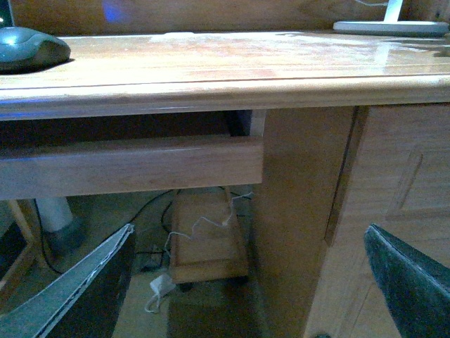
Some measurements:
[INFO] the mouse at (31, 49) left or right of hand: left
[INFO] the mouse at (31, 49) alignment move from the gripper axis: left: 0.198 meters, then up: 0.038 meters
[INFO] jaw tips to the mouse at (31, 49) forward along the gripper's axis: 0.219 meters
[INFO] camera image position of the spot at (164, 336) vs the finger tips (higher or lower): lower
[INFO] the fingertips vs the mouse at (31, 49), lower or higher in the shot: lower
